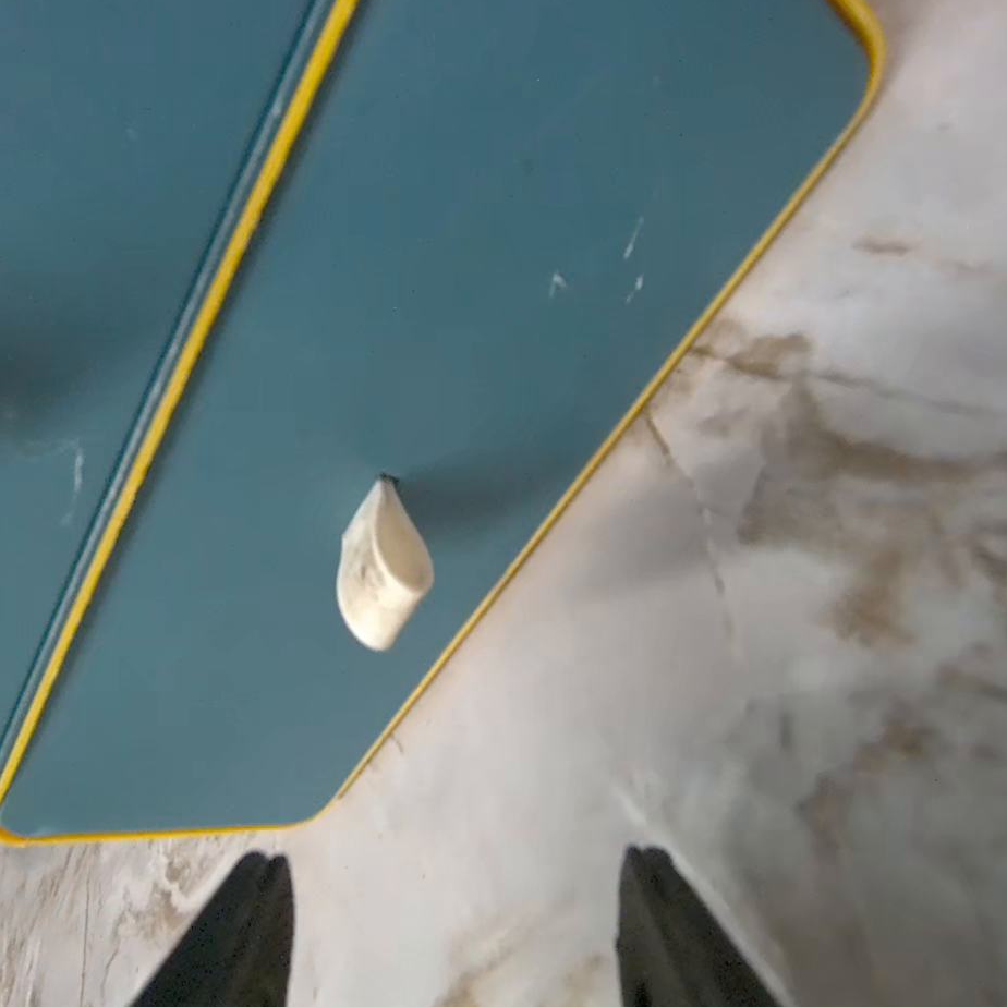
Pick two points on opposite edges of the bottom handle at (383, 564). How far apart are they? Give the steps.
Real size ≈ 1.8 cm
Opposite edges: (344, 623), (413, 521)
Apparent size = √((413 − 344)² + (623 − 521)²) = 123 px
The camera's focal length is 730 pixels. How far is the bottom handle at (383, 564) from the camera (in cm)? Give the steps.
Distance = focal length × real size ÷ apparent size = 730 × 1.8 ÷ 123 = 10.7 cm
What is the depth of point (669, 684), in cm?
11.5
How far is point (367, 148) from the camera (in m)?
0.086
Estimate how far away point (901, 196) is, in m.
0.103
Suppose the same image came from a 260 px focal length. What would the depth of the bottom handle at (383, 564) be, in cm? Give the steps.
Distance = focal length × real size ÷ apparent size = 260 × 1.8 ÷ 123 = 3.8 cm
